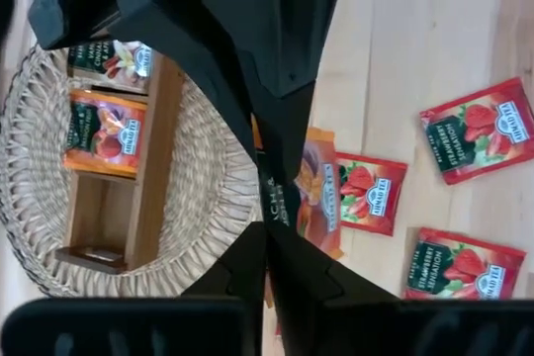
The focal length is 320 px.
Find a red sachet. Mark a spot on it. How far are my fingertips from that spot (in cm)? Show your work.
Where the fingertips would meet: pixel (267, 236), depth: about 11.0 cm
Red sachet: pixel (484, 133), depth: about 25.4 cm
Ahead = object depth - fingertip depth = 25.4 - 11.0 = 14.4 cm
Right of the fingertips: about 18.7 cm
Down from the fingertips: about -5.7 cm
Total distance = sqrt(ahead^2 + right^2 + down^2) = sqrt(14.4^2 + 18.7^2 + (-5.7)^2) = 24.3 cm
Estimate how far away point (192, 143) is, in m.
0.33
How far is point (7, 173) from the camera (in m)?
0.40
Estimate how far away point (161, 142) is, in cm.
30.7
